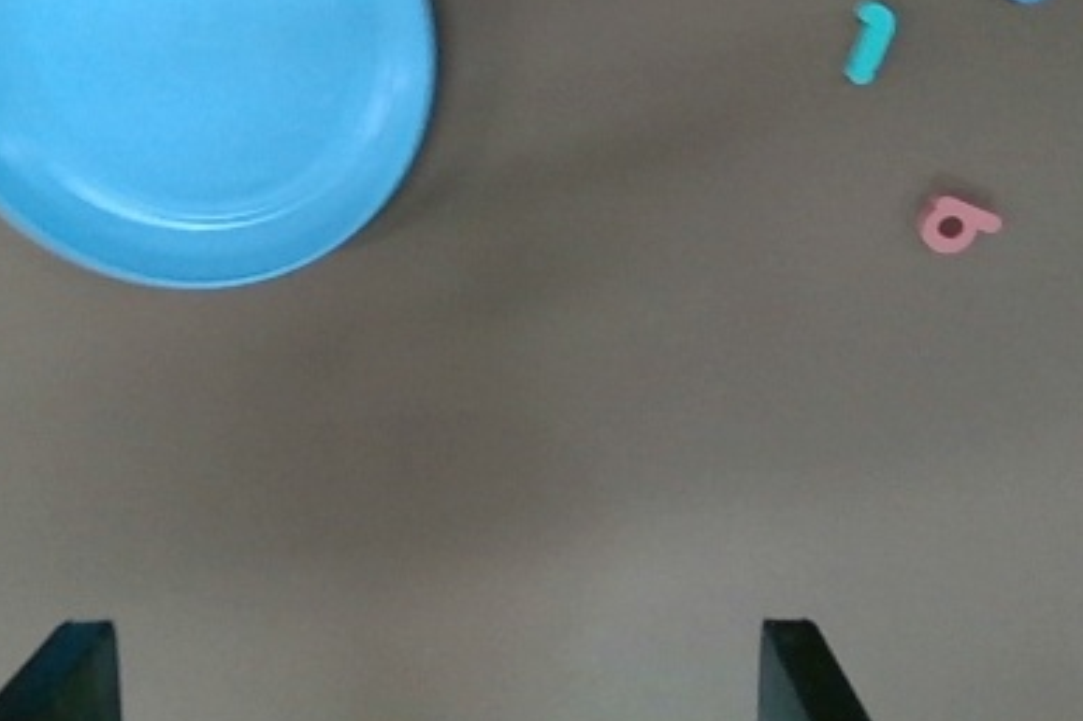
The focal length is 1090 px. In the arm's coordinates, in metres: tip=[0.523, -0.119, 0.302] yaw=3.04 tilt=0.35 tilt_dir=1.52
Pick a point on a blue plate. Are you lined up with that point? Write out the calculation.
Blue plate: pixel (169, 23)
Spot straight below the gripper: (466, 64)
Offset right in the picture ≈ -0.116 m
Offset up in the picture ≈ 0.021 m
Picture right, in the arm's axes = (cos(yaw), sin(yaw)) = (cos(3.04), sin(3.04)) = (-0.995, 0.101)
Picture up, in the arm's axes = (-sin(yaw), cos(yaw)) = (-0.101, -0.995)
Move = offset right × picture right + offset up × picture up = -0.116 × (-0.995, 0.101) + 0.021 × (-0.101, -0.995) = (0.113, -0.033) m
Goal = tip + move = (0.523, -0.119) + (0.113, -0.033) = (0.636, -0.152) m
Length of the move = √(0.113² + (-0.033)²) = 0.118 m
Lined up (within 0.02 m)? 0.118 ≥ 0.02, so no
